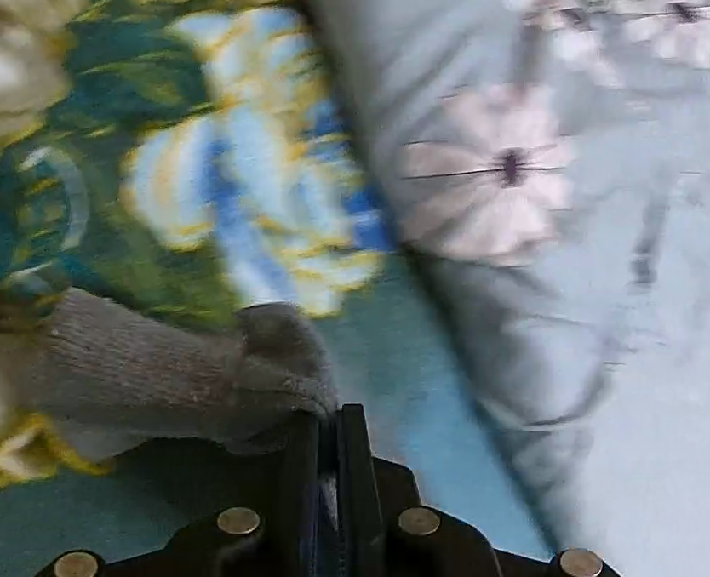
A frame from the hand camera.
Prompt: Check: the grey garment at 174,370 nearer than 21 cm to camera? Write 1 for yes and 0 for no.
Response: 1

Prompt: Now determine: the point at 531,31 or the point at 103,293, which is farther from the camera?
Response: It's the point at 531,31.

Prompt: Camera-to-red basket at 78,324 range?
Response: I don't see the red basket anywhere in the frame.

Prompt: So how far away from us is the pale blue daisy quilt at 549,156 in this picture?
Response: Somewhere near 38.9 cm.

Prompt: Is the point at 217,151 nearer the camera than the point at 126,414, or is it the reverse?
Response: Should be the point at 126,414.

